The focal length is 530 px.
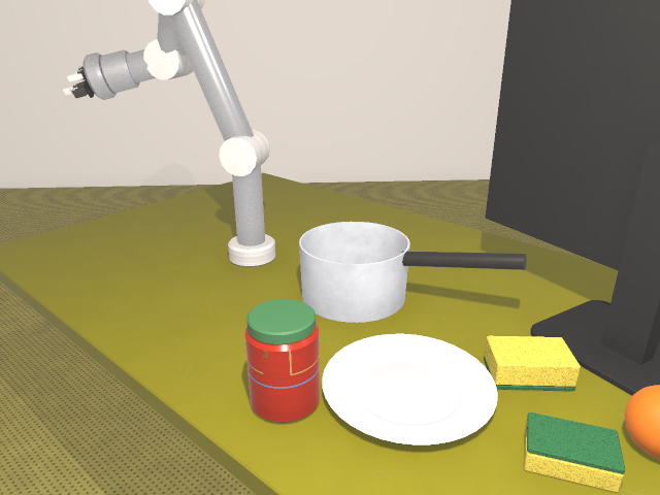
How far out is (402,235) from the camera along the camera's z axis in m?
0.84

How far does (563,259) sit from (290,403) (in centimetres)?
63.9

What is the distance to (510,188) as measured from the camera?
0.82 m

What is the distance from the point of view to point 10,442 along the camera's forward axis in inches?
61.56

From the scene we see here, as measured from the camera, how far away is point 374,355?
2.263ft

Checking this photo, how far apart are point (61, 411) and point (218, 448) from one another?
1376 mm

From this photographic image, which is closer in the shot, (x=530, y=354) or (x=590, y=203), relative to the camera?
(x=530, y=354)

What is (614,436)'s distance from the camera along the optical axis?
1.729 ft

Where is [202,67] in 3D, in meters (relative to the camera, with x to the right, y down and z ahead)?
(-0.202, -0.285, 0.841)

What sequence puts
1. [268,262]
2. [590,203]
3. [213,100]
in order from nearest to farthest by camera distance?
[590,203] → [213,100] → [268,262]

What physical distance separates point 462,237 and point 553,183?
13.21 inches

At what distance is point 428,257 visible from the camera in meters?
0.76

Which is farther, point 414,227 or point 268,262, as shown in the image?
point 414,227

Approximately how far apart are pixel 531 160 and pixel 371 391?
0.41 metres

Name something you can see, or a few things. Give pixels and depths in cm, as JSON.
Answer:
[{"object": "pot", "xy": [372, 281], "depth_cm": 75.5}, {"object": "jar", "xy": [283, 360], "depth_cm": 55.0}, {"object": "sponge", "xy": [573, 452], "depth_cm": 50.9}]

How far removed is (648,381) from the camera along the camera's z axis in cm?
63.8

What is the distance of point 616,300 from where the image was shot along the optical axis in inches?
26.65

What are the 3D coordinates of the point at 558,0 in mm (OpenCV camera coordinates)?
(295, -319, 685)
